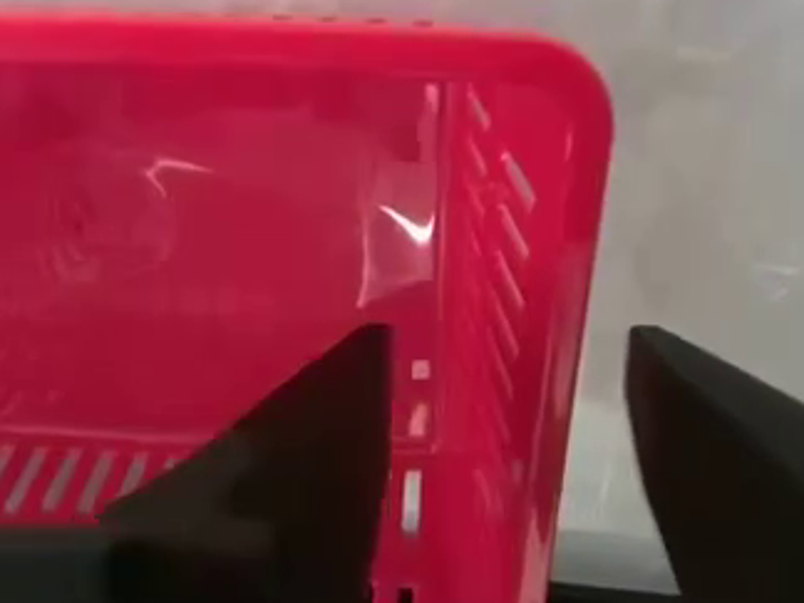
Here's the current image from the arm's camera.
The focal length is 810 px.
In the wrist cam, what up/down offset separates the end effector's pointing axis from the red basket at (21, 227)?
0.3 cm up
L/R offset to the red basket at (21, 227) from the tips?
8.8 cm to the left
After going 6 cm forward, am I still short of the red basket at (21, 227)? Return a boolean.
false
